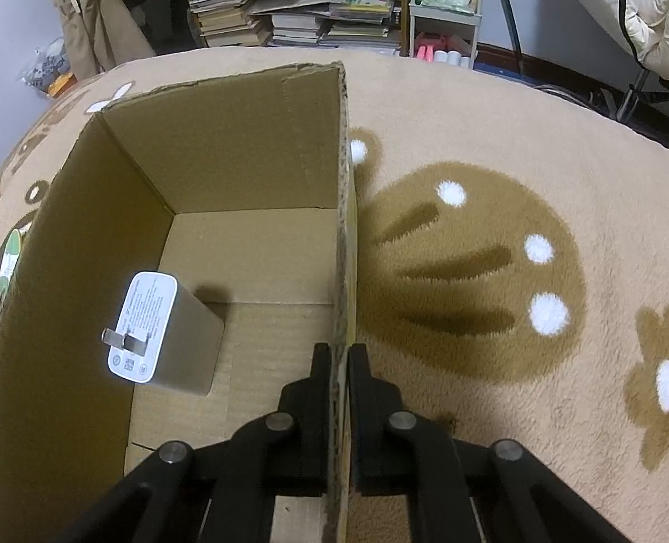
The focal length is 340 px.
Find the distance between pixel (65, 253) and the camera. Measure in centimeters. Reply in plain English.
Depth: 13.5 centimeters.
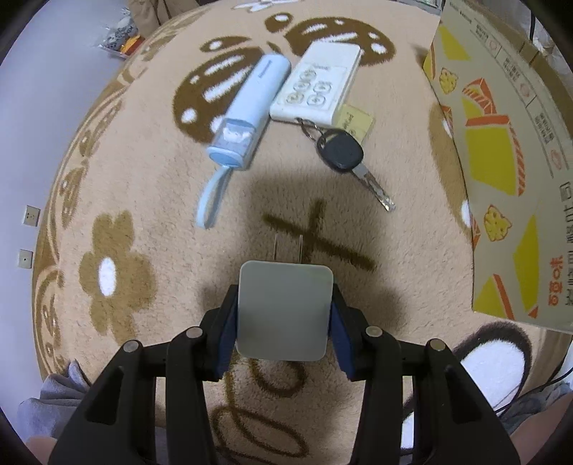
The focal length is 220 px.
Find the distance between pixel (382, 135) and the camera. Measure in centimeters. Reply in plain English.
Depth: 14.3 centimeters.
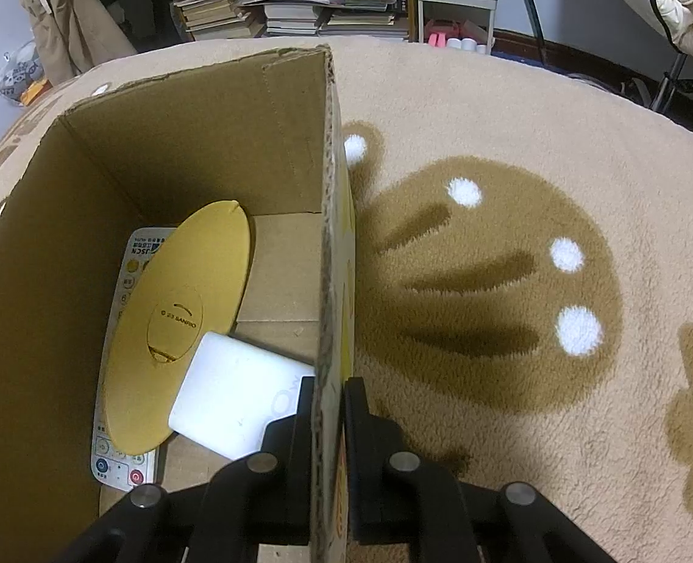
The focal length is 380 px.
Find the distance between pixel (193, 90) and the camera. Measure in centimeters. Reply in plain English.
Depth: 13.9 centimeters.
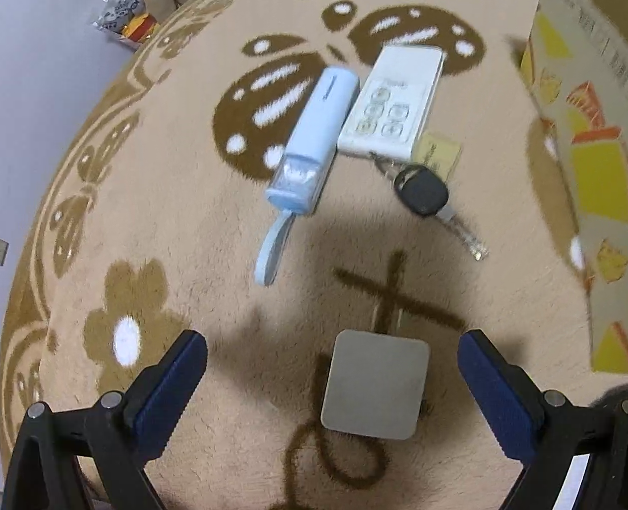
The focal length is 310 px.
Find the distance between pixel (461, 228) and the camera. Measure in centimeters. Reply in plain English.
Depth: 16.4 centimeters.
